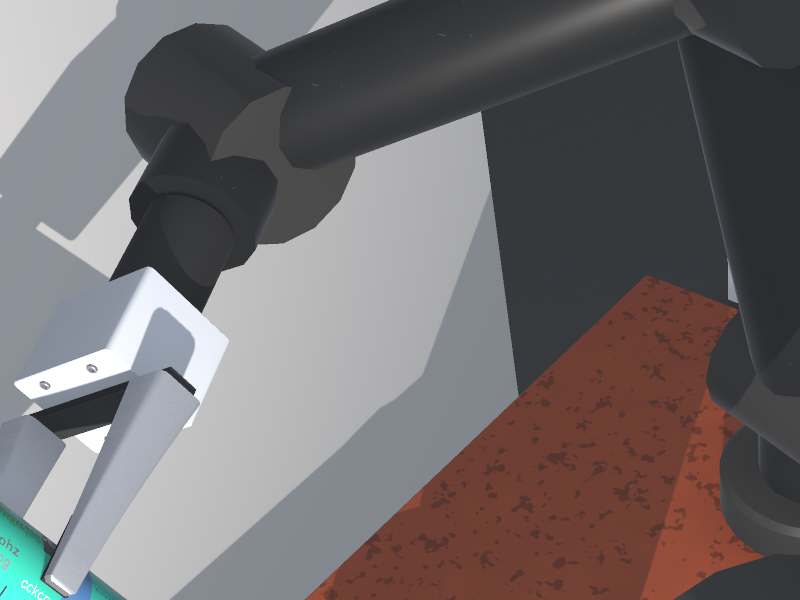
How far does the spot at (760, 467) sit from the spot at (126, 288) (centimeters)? 44.9
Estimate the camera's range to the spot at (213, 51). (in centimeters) 78.3
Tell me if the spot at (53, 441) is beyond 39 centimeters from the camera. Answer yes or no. yes
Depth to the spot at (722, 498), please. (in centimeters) 95.6
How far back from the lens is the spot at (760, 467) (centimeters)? 94.2
